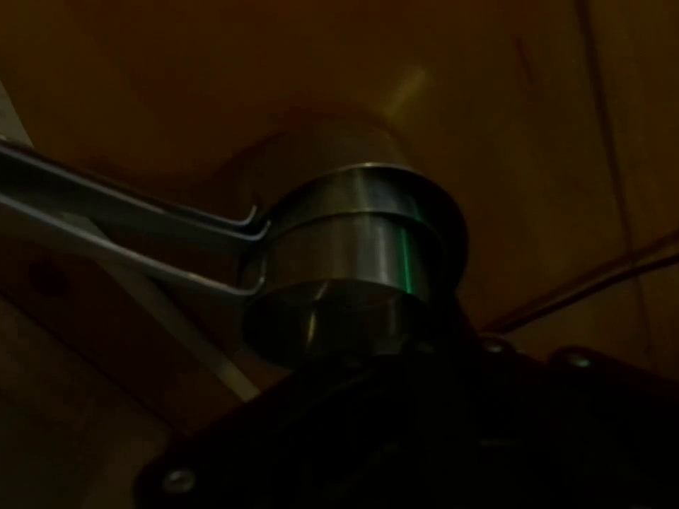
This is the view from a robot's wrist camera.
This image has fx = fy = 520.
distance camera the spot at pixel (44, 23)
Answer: The depth is 0.183 meters.
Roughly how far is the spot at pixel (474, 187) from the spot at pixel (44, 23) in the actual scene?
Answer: Approximately 0.169 meters.
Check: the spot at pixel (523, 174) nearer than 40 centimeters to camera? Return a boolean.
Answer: true
